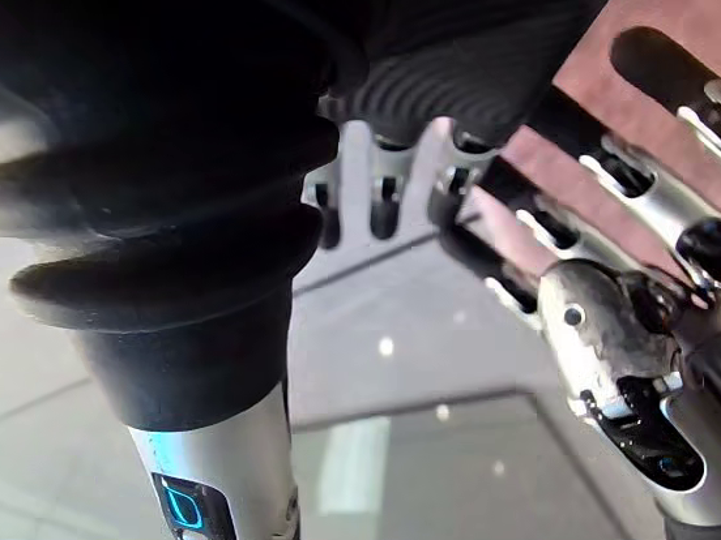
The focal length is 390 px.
3D dist the point at (438, 223) to the point at (252, 483): 5.4 inches
camera-to-point at (438, 223) distance: 7.4 inches
the point at (691, 455) distance from the point at (375, 77): 5.8 inches
more distant: the point at (135, 369) or the point at (524, 111): The point at (524, 111)
range to the point at (691, 455): 4.9 inches
